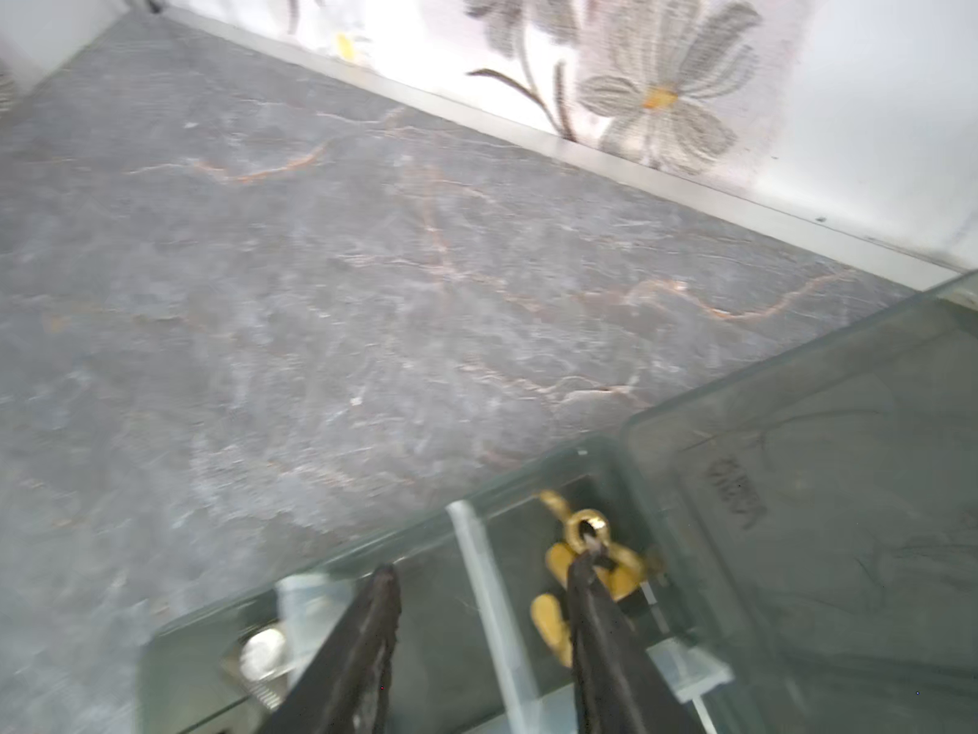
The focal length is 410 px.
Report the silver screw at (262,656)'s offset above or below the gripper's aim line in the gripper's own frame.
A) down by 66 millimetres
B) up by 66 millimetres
A
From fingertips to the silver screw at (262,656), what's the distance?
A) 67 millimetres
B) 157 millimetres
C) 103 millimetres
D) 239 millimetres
C
